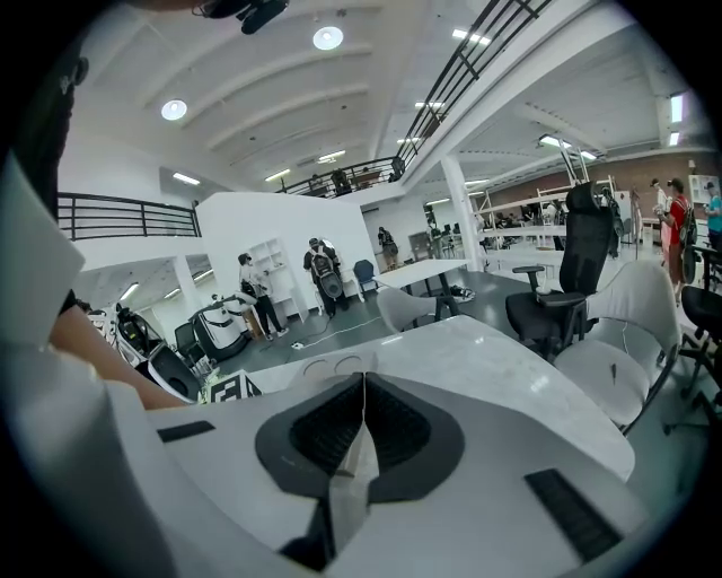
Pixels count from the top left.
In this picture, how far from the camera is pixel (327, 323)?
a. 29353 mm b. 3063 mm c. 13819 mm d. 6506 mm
b
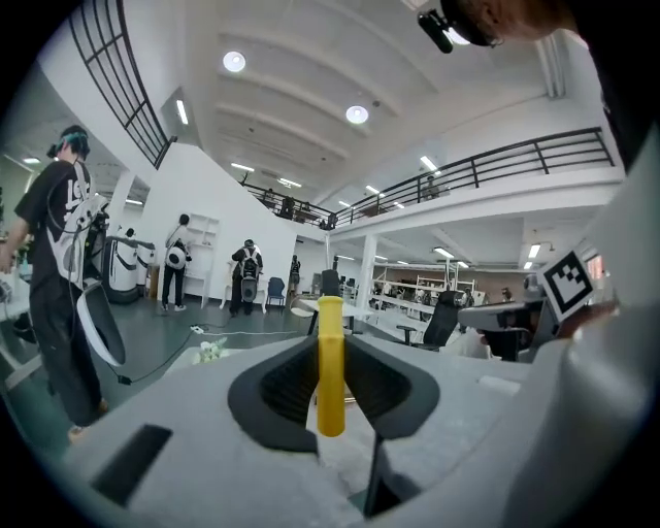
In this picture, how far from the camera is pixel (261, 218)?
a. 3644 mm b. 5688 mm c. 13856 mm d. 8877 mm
a
